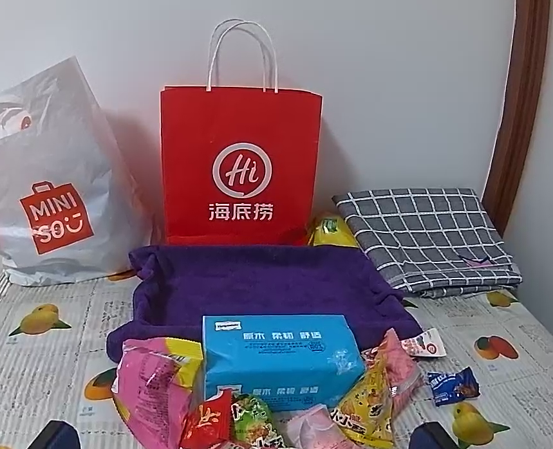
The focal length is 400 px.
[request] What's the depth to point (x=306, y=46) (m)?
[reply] That's 0.620 m.
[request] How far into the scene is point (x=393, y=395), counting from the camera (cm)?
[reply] Point (x=393, y=395) sits about 34.8 cm away.
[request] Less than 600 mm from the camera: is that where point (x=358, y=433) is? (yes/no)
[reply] yes
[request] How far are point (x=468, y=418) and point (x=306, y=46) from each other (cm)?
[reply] Straight line: 58.9 cm.
